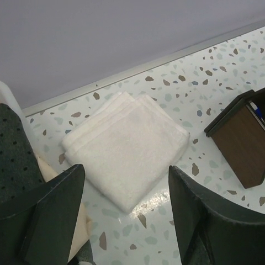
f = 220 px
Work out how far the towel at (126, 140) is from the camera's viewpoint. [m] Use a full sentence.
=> The towel at (126, 140) lies at roughly 0.398 meters from the camera.
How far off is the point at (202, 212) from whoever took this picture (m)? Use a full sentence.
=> Looking through the camera, the point at (202, 212) is about 0.076 meters away.
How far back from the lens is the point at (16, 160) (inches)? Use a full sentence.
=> The distance from the camera to the point at (16, 160) is 10.5 inches.
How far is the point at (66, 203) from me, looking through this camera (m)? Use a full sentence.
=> Measured from the camera, the point at (66, 203) is 0.110 meters away.
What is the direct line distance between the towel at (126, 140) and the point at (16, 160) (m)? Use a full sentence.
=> The direct distance between the towel at (126, 140) and the point at (16, 160) works out to 0.187 meters.
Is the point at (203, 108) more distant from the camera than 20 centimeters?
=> yes
